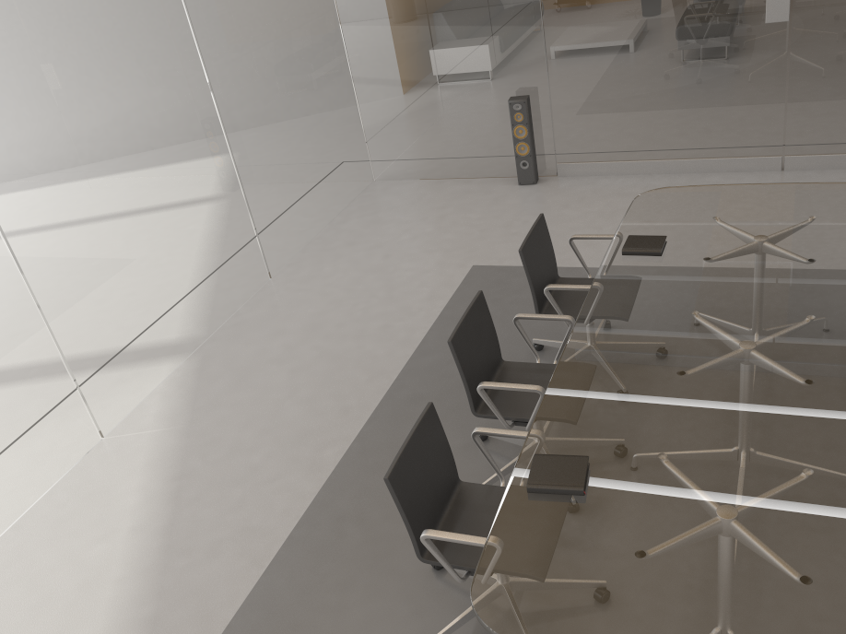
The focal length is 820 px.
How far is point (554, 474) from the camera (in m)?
2.629
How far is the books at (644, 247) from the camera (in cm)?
387.5
